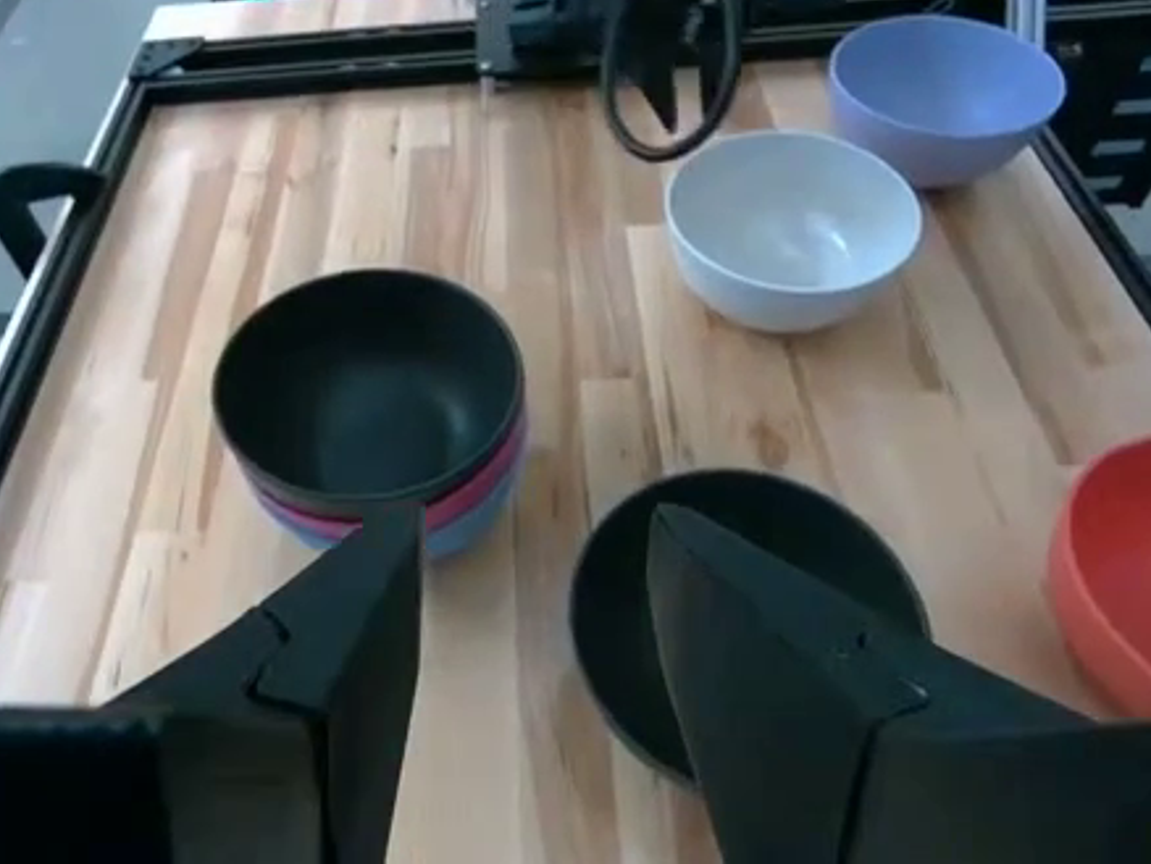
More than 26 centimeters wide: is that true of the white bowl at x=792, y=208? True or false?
False.
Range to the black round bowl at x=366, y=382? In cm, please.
It's about 49.0 centimeters away.
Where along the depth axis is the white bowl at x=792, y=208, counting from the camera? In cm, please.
Roughly 58.1 centimeters.
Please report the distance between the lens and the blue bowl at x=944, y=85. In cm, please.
It's about 63.8 centimeters away.
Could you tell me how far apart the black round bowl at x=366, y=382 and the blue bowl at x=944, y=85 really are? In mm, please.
About 498 millimeters, straight-line.
